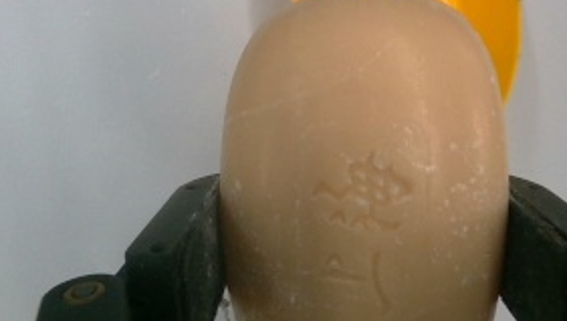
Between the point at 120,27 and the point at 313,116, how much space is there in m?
0.154

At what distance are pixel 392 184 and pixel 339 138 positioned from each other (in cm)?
1.1

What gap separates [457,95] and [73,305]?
0.067 meters

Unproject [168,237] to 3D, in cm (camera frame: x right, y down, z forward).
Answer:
(-1.8, 1.2, 7.1)

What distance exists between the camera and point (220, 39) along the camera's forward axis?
194mm

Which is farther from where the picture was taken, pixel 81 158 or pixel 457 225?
pixel 81 158

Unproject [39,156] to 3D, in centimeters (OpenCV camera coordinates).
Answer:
(-10.1, -0.1, 19.2)

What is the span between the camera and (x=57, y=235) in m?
0.189

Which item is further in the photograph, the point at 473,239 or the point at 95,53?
the point at 95,53

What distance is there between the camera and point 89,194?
19.0 centimetres

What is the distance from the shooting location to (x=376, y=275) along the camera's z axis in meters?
0.069

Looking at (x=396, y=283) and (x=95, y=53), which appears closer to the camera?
(x=396, y=283)

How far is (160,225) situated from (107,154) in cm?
12.8

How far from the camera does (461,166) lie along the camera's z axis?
6.9cm

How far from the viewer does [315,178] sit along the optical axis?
6.9cm

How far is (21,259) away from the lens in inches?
7.41

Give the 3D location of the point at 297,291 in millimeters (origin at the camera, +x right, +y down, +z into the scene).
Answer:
(2, 22, 72)

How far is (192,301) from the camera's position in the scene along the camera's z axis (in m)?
0.072

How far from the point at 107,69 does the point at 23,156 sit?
0.165ft

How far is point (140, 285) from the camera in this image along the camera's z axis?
0.220 feet

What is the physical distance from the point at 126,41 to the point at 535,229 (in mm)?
176
